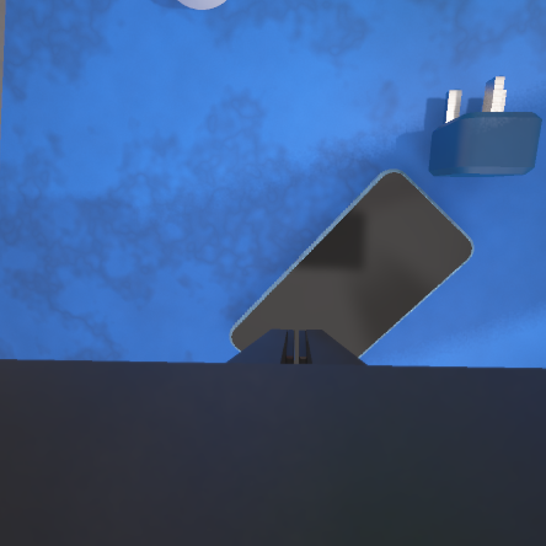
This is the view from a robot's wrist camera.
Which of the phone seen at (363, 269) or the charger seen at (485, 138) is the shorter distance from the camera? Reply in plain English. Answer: In the comparison between the phone seen at (363, 269) and the charger seen at (485, 138), the closer to the camera is the charger.
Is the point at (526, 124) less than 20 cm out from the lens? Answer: Yes.
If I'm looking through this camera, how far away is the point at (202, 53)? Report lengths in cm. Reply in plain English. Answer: The camera sees the point at (202, 53) at a depth of 16.5 cm.
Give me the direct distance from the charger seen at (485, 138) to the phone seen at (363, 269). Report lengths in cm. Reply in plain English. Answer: distance from the charger seen at (485, 138) to the phone seen at (363, 269) is roughly 9.0 cm
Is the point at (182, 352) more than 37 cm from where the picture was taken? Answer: No.
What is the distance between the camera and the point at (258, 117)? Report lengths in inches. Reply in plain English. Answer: The camera sees the point at (258, 117) at a depth of 6.7 in.
